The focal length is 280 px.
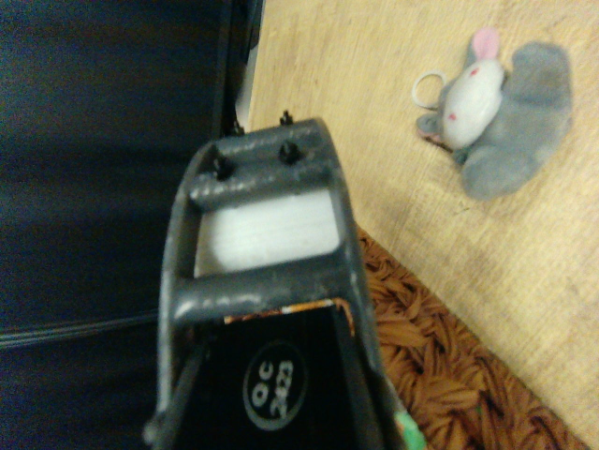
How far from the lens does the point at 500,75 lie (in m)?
0.136

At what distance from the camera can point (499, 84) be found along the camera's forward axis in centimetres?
13.6
